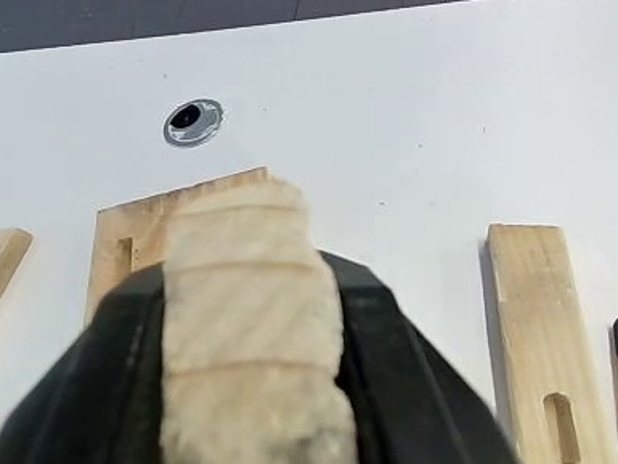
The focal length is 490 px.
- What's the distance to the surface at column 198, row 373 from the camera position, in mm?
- Approx. 63 mm
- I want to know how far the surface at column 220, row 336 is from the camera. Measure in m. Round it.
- Approx. 0.06 m
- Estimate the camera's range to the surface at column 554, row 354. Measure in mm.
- Approx. 198 mm
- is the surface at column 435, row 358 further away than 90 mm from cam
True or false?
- False
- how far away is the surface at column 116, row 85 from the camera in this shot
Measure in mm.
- Approx. 393 mm
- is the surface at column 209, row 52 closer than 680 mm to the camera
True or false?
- True
